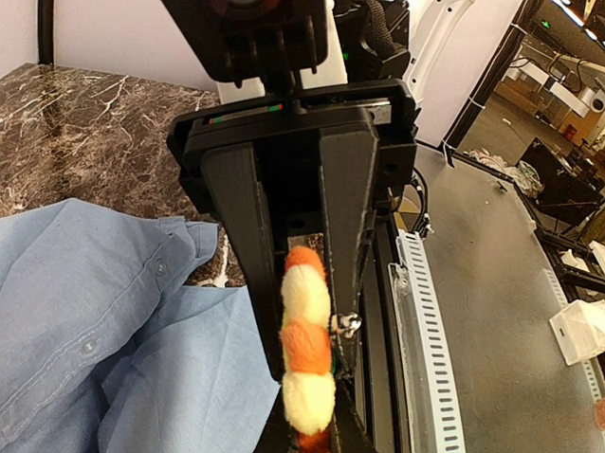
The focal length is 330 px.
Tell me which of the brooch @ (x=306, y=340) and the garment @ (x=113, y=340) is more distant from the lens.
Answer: Farther: the garment
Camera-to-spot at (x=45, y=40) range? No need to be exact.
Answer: Maybe 51 cm.
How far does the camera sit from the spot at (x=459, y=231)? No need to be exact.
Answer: The camera is 52 cm from the spot at (x=459, y=231).
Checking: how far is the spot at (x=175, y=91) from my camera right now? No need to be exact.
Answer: 55 cm or so.
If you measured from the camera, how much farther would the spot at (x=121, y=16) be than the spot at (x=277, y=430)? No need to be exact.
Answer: By about 46 cm.
